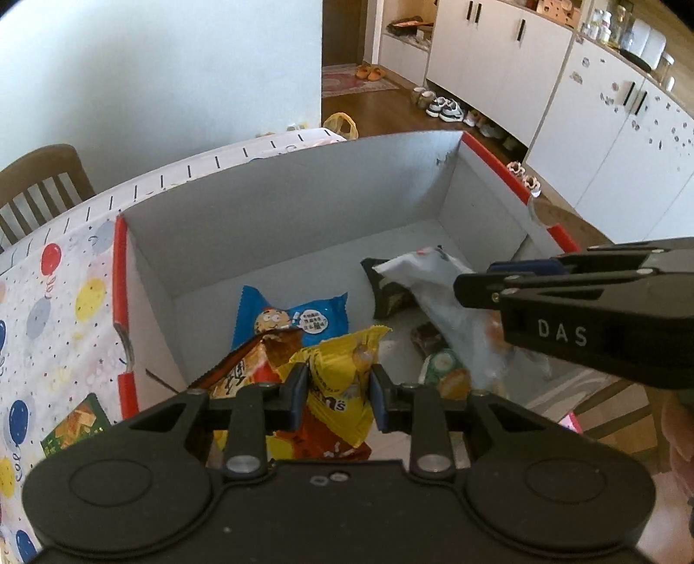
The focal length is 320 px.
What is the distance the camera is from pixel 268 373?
0.16 m

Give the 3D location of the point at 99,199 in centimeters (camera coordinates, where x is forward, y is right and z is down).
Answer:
(32.8, -32.2, -12.9)

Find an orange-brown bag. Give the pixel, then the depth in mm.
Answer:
(247,365), 170 mm

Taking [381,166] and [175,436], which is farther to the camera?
[381,166]

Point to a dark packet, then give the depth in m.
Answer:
[386,291], 0.251 m

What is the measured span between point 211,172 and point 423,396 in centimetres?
36.4

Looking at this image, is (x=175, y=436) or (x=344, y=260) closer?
(x=175, y=436)

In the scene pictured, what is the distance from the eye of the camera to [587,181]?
3.921 feet

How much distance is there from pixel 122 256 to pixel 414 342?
0.676 ft

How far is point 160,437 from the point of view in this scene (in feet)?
0.21

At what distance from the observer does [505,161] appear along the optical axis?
1619mm

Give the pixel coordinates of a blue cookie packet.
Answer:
(295, 317)

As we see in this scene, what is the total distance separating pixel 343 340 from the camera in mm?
147

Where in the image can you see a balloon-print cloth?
(52, 304)

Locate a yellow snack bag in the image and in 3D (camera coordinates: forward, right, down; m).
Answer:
(343,391), at (0.135, 0.001, 0.041)

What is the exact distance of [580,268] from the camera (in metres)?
0.13

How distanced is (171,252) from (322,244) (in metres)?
0.13

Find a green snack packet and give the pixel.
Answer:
(74, 425)

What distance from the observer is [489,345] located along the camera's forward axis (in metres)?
0.16

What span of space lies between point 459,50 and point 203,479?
227.2 centimetres

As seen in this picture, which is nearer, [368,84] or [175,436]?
[175,436]

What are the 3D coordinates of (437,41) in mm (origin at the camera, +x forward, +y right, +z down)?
(1589, 642, -1697)

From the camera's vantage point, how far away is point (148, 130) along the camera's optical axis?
0.79 m
